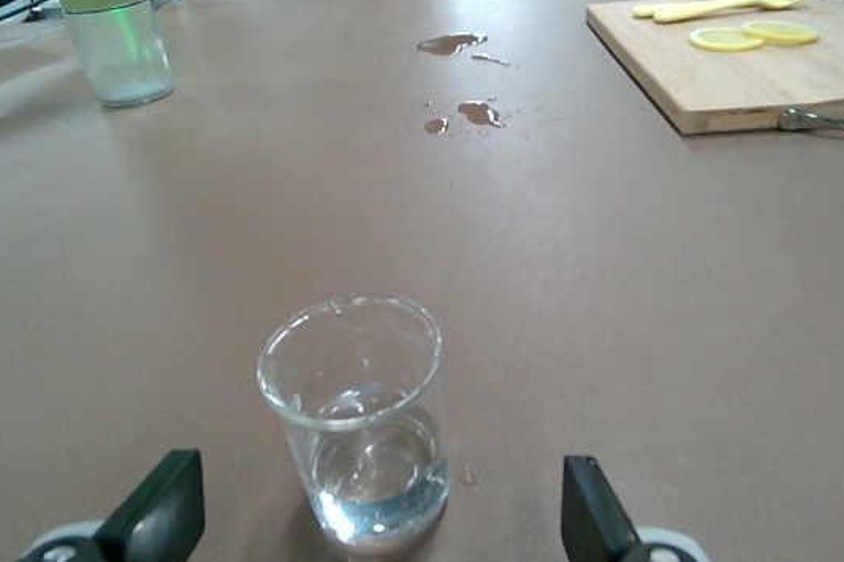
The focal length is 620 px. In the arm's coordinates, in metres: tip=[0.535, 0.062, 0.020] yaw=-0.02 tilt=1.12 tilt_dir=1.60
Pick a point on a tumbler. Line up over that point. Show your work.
Tumbler: pixel (358, 421)
Spot straight below the gripper: (399, 523)
Offset right in the image: about -0.009 m
Offset up in the image: about 0.019 m
Image right, in the arm's axes = (cos(yaw), sin(yaw)) = (cos(-0.02), sin(-0.02)) = (1.000, -0.020)
Image up, in the arm's axes = (-sin(yaw), cos(yaw)) = (0.020, 1.000)
Move = offset right * image right + offset up * image up = -0.009 * (1.000, -0.020) + 0.019 * (0.020, 1.000) = (-0.009, 0.019) m
Target = tip + move = (0.535, 0.062) + (-0.009, 0.019) = (0.526, 0.081) m
Length of the move = sqrt((-0.009)^2 + 0.019^2) = 0.021 m
Already lined up (within 0.02 m)? 0.021 >= 0.02, so no
